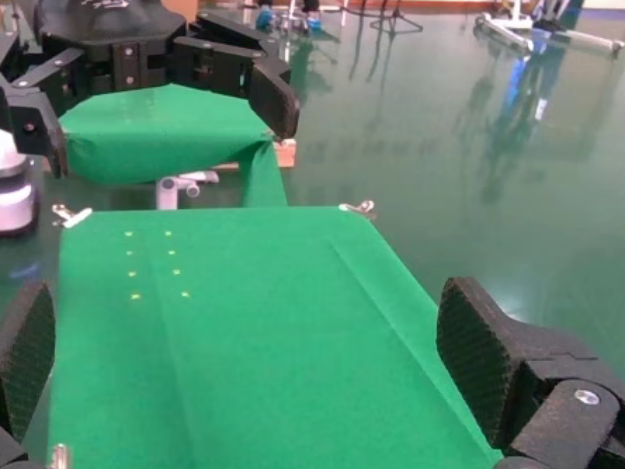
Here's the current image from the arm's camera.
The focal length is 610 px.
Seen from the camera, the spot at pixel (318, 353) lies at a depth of 3 ft.
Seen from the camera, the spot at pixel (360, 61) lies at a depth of 12 ft.
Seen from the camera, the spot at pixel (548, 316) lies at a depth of 6 ft.
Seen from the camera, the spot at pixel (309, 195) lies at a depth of 8 ft.
